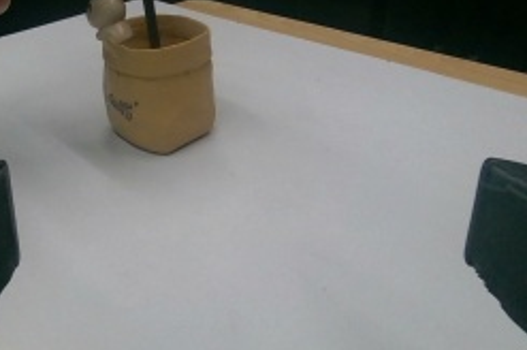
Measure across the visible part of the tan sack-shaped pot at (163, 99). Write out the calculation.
Actual size ≈ 7.7 cm
Edges: (103, 88), (212, 81)
Apparent size = sqrt((212 - 103)^2 + (88 - 81)^2) = 109 px
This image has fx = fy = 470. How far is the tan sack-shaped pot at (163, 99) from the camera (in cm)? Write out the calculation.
Depth = focal length * actual size / apparent size = 470 * 7.7 / 109 = 33.2 cm
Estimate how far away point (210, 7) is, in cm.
69.3
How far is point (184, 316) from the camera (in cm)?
21.0
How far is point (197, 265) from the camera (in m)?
0.236
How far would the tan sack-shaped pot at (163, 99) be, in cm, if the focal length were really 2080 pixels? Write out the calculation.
Depth = focal length * actual size / apparent size = 2080 * 7.7 / 109 = 146.9 cm
